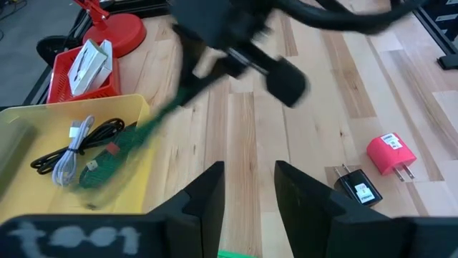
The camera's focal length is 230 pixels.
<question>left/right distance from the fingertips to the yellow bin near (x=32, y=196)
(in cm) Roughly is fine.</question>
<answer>That's 31cm to the left.</answer>
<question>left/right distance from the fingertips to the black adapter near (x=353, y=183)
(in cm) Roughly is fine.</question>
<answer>That's 13cm to the right.</answer>
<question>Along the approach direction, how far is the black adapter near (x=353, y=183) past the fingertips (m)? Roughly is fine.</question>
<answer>Roughly 0.13m ahead of the tips.</answer>
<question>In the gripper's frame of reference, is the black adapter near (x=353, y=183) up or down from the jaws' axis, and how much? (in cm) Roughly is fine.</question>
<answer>It's 9cm down.</answer>
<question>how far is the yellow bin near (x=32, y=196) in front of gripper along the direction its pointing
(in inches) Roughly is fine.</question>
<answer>The yellow bin near (x=32, y=196): 8in.</answer>
